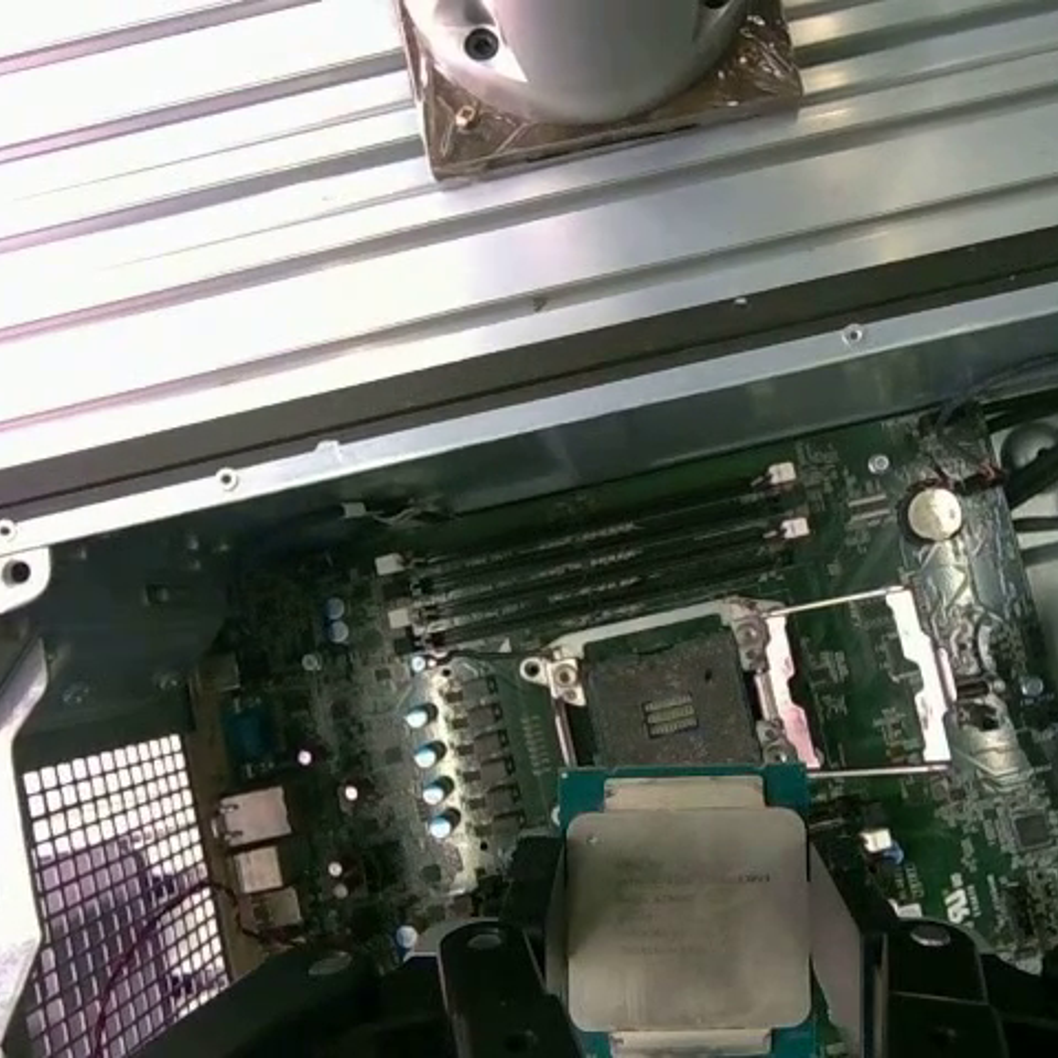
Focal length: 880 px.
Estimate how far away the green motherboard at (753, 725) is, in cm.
32.3
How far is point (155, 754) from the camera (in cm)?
27.9
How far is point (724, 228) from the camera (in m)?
0.363
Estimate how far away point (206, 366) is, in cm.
36.5
